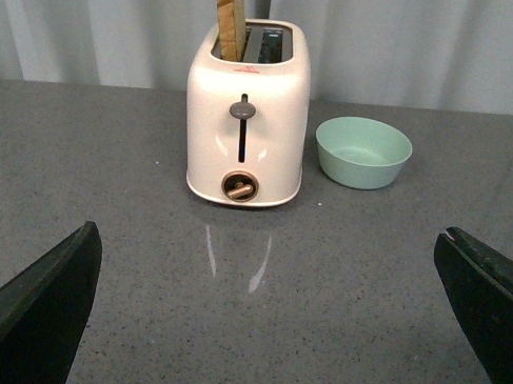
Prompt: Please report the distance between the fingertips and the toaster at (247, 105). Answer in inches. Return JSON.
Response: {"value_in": 11.5}

